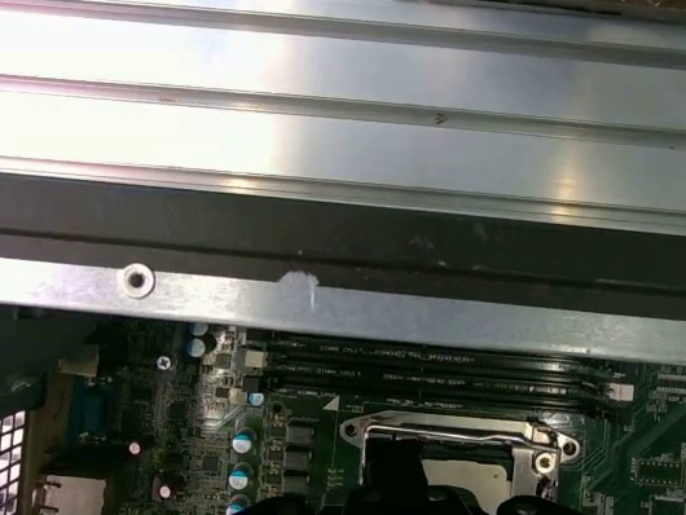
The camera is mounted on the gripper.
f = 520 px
Give me the range from the camera to the spot at pixel [277, 510].
Options: 0.065 m | 0.106 m
=> 0.106 m
Which is more close to camera, the spot at pixel [273, 141] or the spot at pixel [229, 212]?
Options: the spot at pixel [229, 212] | the spot at pixel [273, 141]
=> the spot at pixel [229, 212]
When you look at this picture and think about how far things are from the camera, which would you say is nearer, the spot at pixel [89, 135] or the spot at pixel [167, 198]?
Options: the spot at pixel [89, 135] | the spot at pixel [167, 198]
=> the spot at pixel [167, 198]
What's the camera's distance to the spot at pixel [14, 421]?
Options: 0.091 m | 0.046 m | 0.180 m | 0.023 m
=> 0.180 m
Compute the norm of the vector from the spot at pixel [229, 212] to the spot at pixel [273, 141].
Options: 0.093 m | 0.047 m | 0.184 m | 0.365 m
=> 0.184 m
Report the depth value at the spot at pixel [541, 18].
Options: 0.172 m | 0.359 m | 0.249 m | 0.119 m
=> 0.249 m
